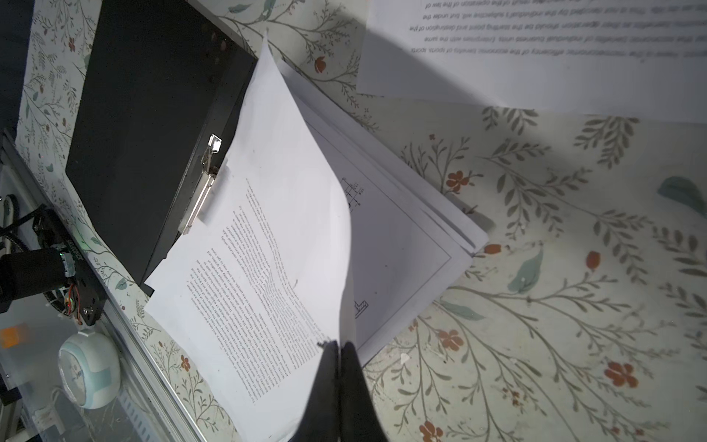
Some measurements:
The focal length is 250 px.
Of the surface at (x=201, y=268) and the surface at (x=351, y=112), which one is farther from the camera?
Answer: The surface at (x=201, y=268) lies farther out.
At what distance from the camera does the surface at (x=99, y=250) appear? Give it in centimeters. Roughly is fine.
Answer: Close to 37 centimetres.
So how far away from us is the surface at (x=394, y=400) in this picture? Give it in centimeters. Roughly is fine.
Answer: The depth is 20 centimetres.
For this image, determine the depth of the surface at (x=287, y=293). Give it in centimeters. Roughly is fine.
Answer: About 22 centimetres from the camera.
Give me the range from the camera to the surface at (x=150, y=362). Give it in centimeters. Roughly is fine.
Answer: About 35 centimetres from the camera.
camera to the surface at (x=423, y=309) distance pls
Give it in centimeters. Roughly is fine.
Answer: Around 18 centimetres.
